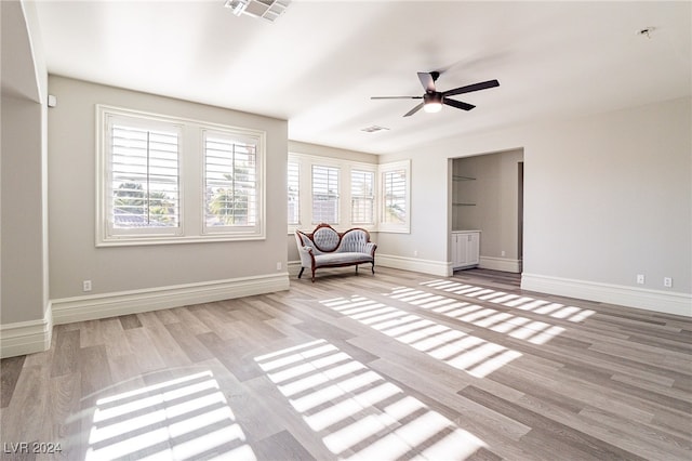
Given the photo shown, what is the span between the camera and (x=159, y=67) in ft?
11.6

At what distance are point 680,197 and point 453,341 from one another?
3.65 meters

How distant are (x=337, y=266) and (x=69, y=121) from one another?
4.52 metres

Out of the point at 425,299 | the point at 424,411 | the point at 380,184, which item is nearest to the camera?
the point at 424,411

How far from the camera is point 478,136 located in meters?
6.28

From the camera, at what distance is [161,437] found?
1.86m

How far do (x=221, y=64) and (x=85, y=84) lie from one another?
1814 millimetres

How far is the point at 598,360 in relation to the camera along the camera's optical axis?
113 inches

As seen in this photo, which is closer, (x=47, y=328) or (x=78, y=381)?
(x=78, y=381)

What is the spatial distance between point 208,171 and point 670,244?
20.5ft

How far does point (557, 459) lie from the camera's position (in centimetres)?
169

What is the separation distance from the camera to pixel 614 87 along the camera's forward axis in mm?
3898

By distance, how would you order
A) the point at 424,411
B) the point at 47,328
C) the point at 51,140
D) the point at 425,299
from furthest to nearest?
the point at 425,299 → the point at 51,140 → the point at 47,328 → the point at 424,411

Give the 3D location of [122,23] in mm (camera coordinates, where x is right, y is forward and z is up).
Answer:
(-1812, 2738, 1680)

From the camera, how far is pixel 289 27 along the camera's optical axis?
276 cm

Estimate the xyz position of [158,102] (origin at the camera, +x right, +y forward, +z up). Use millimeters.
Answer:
(-2451, 4410, 1674)

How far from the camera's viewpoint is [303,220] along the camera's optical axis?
709 centimetres

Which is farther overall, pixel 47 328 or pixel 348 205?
pixel 348 205

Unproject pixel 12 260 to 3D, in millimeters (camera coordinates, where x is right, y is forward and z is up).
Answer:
(-2955, 2990, -263)

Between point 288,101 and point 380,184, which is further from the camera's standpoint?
point 380,184

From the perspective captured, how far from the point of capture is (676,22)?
2.60 meters

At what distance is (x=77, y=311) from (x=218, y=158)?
8.36 ft

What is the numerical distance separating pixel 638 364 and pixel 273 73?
436 centimetres
